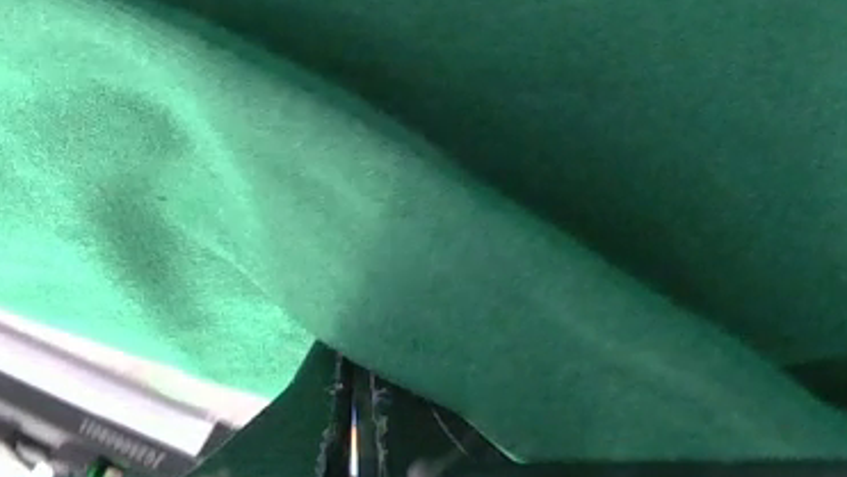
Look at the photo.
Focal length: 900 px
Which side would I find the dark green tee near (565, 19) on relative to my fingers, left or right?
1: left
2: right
2: right
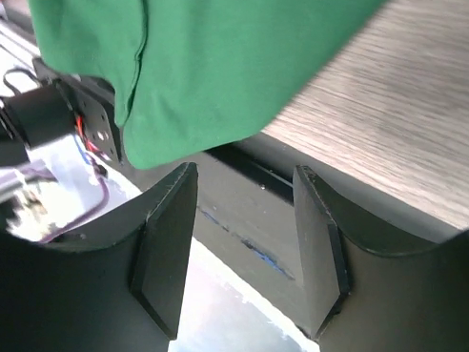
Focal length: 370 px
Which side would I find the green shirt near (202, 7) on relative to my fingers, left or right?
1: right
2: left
2: left
